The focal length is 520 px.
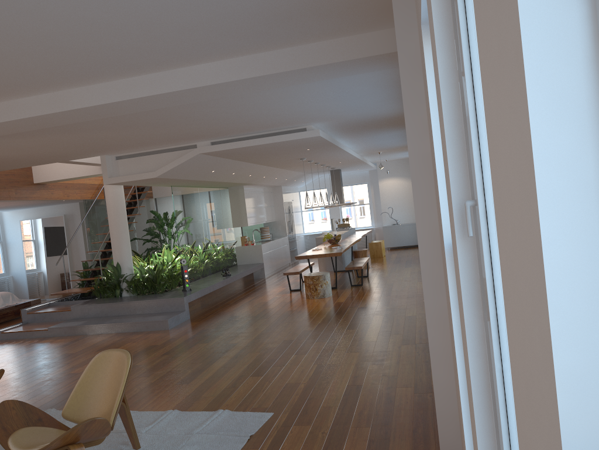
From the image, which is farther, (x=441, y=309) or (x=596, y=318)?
(x=441, y=309)

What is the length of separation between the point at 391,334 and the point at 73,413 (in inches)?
141

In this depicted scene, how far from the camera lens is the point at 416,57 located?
296 cm

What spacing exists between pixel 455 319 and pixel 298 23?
7.24 ft

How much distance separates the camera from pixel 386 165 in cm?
1617

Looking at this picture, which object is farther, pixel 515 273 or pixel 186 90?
pixel 186 90

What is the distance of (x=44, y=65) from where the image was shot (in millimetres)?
3746

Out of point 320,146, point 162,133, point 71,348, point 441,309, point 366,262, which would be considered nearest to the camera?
point 441,309

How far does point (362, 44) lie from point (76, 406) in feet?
10.7

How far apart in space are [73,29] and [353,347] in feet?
13.3

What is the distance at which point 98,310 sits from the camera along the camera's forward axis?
28.4ft

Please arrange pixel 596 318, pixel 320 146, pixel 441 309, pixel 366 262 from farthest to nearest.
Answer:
pixel 366 262 > pixel 320 146 > pixel 441 309 > pixel 596 318

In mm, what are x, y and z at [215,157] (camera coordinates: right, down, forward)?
(-1331, -1062, 8224)

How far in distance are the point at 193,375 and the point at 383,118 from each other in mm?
4369

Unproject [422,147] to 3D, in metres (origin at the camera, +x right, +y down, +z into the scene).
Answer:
(0.71, -0.44, 2.99)

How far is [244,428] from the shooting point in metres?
3.84

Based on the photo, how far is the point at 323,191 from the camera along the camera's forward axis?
17.4 m

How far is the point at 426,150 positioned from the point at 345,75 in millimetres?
1629

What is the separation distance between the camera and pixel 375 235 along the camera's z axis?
16831 millimetres

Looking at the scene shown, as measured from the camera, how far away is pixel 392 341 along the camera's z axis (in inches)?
224

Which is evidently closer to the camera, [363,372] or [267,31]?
[267,31]

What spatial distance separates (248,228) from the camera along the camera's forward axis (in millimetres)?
13745

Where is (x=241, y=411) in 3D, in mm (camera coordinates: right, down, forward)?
(-464, 1500, 4176)
